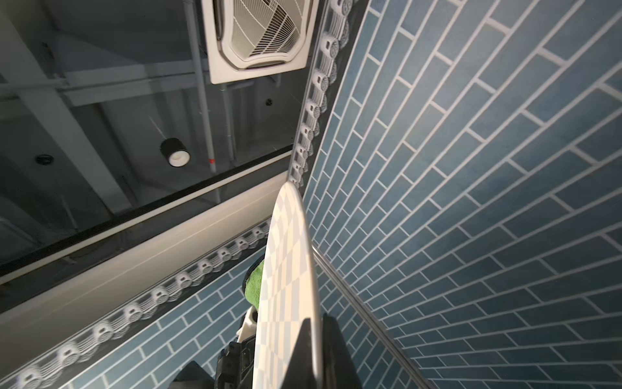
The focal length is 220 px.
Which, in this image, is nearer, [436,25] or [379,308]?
[436,25]

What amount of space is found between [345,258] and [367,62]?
0.610m

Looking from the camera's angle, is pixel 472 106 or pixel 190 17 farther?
pixel 190 17

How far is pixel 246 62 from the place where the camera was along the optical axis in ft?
4.895

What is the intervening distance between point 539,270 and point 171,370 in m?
0.934

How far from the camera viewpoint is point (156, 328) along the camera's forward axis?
667mm

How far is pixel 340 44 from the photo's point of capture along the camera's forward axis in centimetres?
50.9

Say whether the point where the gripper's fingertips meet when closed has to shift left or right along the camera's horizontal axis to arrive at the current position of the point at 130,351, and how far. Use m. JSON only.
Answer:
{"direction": "left", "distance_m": 0.527}

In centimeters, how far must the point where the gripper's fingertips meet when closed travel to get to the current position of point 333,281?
87.8

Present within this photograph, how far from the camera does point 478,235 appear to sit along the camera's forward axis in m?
0.473

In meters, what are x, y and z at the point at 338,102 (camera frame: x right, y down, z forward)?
(0.066, -0.244, 0.581)

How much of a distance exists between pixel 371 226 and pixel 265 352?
0.534 metres

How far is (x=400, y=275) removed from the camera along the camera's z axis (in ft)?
2.232

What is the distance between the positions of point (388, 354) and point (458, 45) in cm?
92.4

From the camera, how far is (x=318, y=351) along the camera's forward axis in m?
0.072

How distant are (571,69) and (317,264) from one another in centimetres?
84.4

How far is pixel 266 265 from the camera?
246 mm

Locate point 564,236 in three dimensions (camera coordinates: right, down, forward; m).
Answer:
(0.429, 0.056, 0.371)

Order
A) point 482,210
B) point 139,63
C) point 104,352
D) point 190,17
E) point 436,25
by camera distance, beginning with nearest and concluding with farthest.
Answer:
point 436,25 < point 482,210 < point 104,352 < point 190,17 < point 139,63

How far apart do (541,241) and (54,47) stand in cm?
220.4

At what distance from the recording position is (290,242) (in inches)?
6.14

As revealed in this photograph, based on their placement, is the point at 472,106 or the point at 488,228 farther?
the point at 488,228

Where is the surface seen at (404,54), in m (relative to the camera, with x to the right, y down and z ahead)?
(0.179, -0.269, 0.429)

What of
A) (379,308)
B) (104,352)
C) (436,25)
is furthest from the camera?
(379,308)

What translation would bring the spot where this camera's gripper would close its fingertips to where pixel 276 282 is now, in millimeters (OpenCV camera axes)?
(-33, 17, 98)

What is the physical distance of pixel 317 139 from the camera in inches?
27.12

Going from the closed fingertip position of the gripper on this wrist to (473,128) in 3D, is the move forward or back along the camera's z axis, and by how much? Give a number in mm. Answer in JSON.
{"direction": "forward", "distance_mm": 307}
